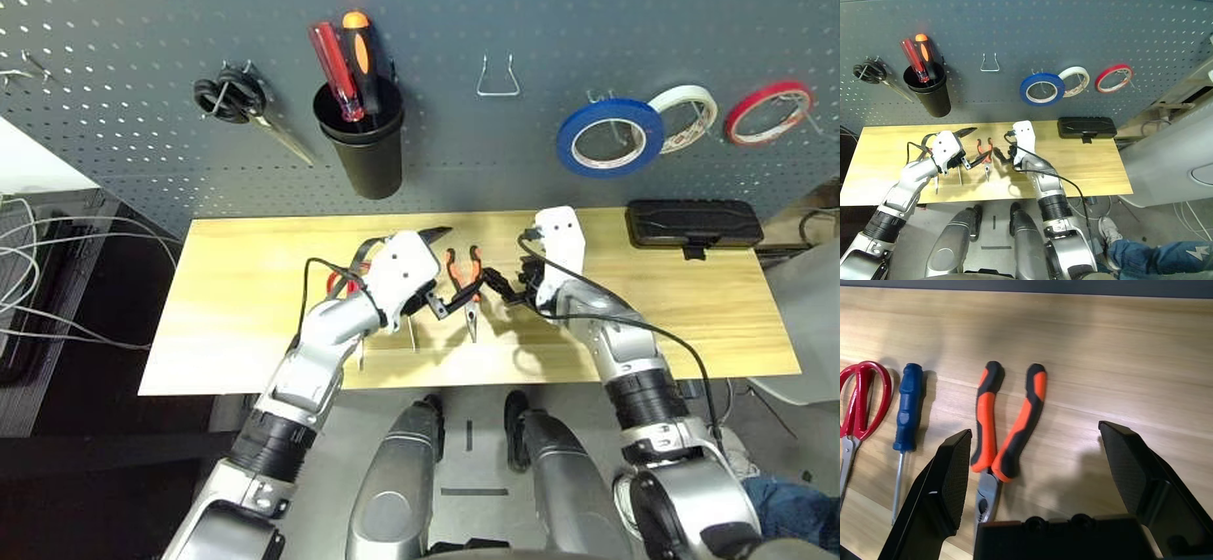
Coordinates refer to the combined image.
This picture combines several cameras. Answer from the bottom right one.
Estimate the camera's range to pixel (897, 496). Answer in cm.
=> 20.7 cm or so.
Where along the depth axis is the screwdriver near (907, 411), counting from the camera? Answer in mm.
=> Estimated at 209 mm.
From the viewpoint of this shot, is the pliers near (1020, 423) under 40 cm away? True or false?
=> True
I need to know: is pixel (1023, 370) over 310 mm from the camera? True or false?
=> False
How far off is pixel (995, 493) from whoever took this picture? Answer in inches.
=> 6.8 in or so.
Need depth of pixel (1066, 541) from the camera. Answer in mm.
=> About 61 mm from the camera.
